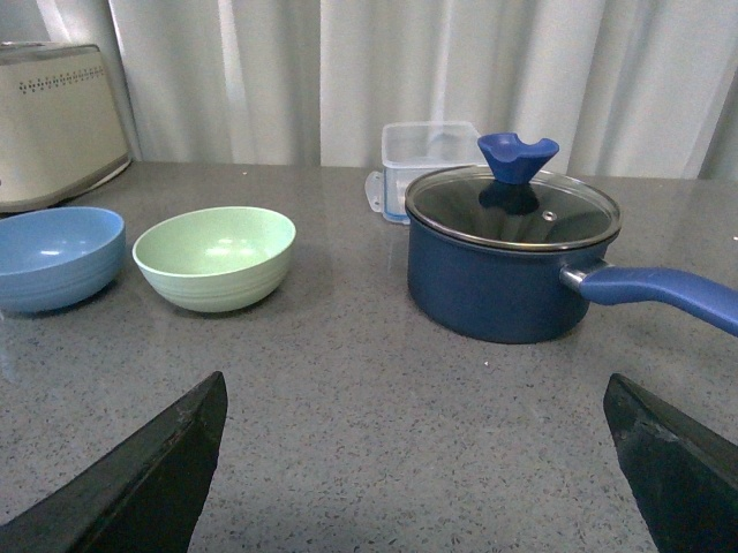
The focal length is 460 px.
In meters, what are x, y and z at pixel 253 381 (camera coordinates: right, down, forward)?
(-0.080, 0.068, 0.314)

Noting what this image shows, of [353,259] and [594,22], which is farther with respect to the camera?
[594,22]

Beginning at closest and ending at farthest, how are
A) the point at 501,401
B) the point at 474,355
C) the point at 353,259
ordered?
1. the point at 501,401
2. the point at 474,355
3. the point at 353,259

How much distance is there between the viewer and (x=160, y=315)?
384 mm

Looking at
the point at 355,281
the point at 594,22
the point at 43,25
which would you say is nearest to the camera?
the point at 355,281

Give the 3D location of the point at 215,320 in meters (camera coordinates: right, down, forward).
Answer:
(-0.126, 0.032, 0.375)

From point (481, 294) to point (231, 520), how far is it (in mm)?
211

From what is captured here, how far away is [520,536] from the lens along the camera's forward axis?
0.221 metres

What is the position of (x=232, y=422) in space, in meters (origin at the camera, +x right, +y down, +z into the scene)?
(-0.085, 0.087, 0.284)

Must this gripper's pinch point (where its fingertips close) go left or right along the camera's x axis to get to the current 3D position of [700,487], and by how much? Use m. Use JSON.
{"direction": "right", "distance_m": 0.046}

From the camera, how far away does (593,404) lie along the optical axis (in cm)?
29.5

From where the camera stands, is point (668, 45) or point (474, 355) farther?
point (668, 45)

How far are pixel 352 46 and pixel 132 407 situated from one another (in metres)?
0.546

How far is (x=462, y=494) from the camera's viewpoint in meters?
0.241

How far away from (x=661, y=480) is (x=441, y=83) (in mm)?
660

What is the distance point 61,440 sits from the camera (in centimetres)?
27.3

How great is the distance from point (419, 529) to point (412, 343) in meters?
0.146

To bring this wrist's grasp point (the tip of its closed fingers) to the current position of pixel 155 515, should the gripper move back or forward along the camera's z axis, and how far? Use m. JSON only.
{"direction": "back", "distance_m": 0.027}

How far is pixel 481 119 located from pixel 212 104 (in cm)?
41.3

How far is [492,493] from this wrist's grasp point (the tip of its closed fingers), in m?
0.176

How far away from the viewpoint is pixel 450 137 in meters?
0.698

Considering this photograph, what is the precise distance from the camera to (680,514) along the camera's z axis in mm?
79

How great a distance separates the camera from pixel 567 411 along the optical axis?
29.0 centimetres

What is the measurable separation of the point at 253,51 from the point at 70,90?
0.243 meters

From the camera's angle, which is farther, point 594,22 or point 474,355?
point 594,22

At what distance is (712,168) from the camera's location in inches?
27.90

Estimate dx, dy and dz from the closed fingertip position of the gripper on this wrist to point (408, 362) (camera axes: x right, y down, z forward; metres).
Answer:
(0.020, 0.035, 0.230)
